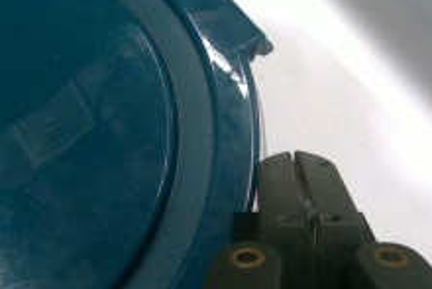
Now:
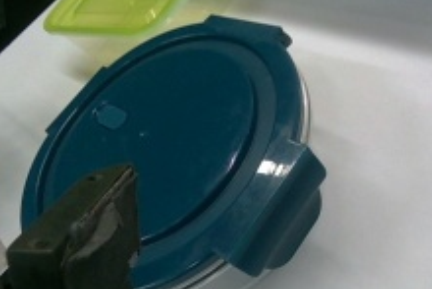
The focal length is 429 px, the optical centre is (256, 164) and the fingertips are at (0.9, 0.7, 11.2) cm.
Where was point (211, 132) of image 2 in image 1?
[69, 212]
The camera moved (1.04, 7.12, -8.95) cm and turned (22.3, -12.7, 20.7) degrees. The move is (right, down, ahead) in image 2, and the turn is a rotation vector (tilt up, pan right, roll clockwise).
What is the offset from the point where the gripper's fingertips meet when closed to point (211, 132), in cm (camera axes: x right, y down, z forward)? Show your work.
Same point in image 1: (69, 212)
Lens distortion: small
With the camera's turn undone = (69, 212) rotated by (-22.3, 12.7, -20.7) degrees = (216, 441)
Parallax in y = 441 - 132 = 309 px
Pixels from centre = 441 - 164 = 277 px
Depth = (focal length * move down - pixels from centre * move ahead) / parallax = (429 * 7.12 - 277 * (-8.95)) / 309 = (3054.48 - (-2479.15)) / 309 = 5533.63 / 309 = 17.9 cm
Right of the camera = (x - centre x) * depth / focal length = (211 - 256) * 17.9 / 429 = -1.9 cm
Down from the camera = (y - centre y) * depth / focal length = (132 - 164) * 17.9 / 429 = -1.3 cm
Offset = (right, down, depth) - fingertips = (-1.9, -1.3, 17.9) - (0.9, 0.7, 11.2) = (-2.8, -2.0, 6.7) cm
Would the fingertips close on that exact spot? no
